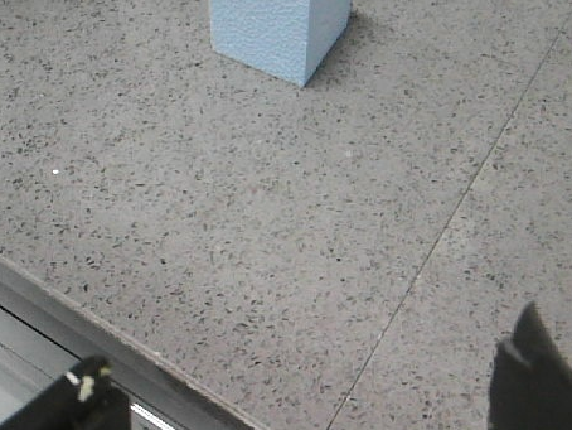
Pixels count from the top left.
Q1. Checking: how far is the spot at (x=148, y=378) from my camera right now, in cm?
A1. 27.8 centimeters

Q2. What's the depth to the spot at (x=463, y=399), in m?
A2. 0.257 meters

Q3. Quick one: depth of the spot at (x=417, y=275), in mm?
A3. 288 millimeters

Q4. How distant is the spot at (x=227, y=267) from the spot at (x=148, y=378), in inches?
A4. 2.4 inches

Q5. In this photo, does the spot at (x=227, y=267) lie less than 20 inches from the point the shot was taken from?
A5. yes

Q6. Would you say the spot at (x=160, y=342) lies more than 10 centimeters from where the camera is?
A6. yes

